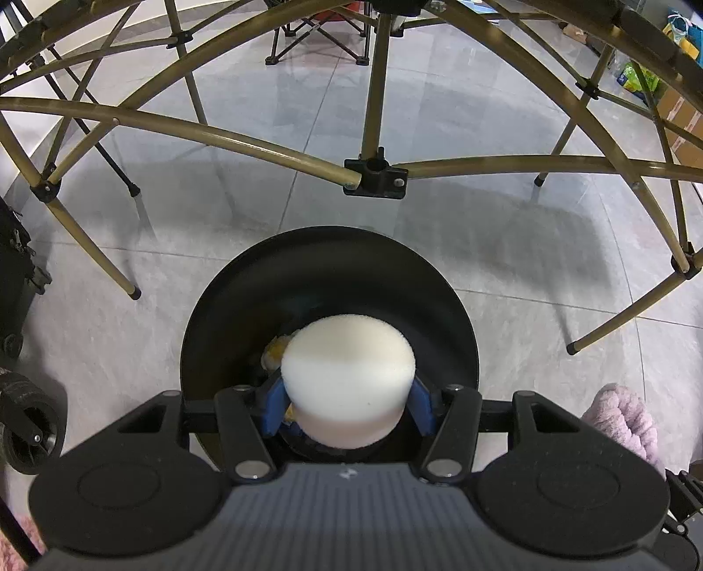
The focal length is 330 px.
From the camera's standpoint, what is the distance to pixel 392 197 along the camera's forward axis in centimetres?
24.5

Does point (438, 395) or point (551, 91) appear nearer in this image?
point (438, 395)

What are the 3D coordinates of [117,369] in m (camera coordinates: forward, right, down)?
(0.459, -0.407, 0.133)

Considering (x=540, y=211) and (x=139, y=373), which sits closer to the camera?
(x=139, y=373)

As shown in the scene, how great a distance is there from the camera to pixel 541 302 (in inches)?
21.48

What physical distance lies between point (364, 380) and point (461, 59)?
1342mm

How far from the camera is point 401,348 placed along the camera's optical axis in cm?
12.3

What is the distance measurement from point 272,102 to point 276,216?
1.377ft

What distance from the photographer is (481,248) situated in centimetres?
58.9

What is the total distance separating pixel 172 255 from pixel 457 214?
0.564 metres

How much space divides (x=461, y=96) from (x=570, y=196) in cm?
44.9

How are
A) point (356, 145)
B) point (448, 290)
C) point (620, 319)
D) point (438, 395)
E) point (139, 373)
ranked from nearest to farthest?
1. point (438, 395)
2. point (448, 290)
3. point (620, 319)
4. point (139, 373)
5. point (356, 145)

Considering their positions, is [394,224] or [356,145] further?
[356,145]

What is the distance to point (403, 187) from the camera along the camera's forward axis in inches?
9.47

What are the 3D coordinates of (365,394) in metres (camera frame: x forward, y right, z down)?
(0.109, 0.005, 0.035)

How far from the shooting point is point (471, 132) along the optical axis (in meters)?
0.749

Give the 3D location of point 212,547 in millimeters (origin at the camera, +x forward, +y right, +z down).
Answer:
(36, -21, 39)

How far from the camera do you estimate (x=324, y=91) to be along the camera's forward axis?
2.631ft

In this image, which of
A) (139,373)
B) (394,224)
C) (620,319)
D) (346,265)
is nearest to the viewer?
(346,265)

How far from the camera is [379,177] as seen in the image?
23.2cm

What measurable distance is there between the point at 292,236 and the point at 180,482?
22.7 centimetres

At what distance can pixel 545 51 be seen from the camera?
122.2 cm

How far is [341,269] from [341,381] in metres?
0.180
